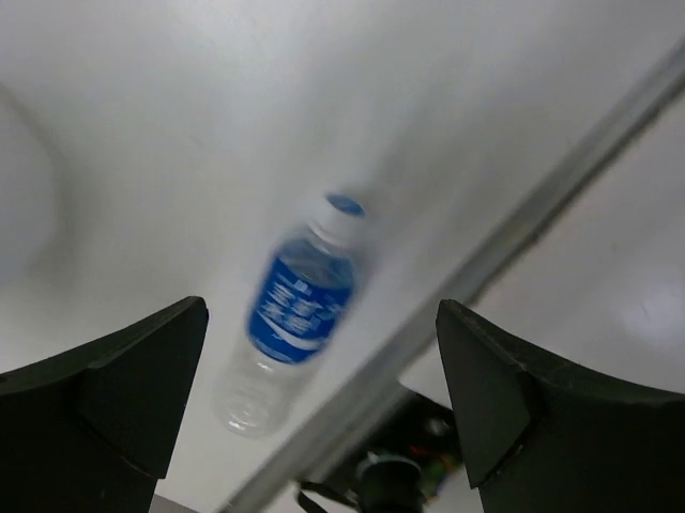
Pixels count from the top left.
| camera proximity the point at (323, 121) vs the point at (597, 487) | point at (597, 487) |
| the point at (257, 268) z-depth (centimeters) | 32.4 |
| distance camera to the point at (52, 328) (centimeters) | 37.9 |
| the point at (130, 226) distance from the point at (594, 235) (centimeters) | 32.9 |
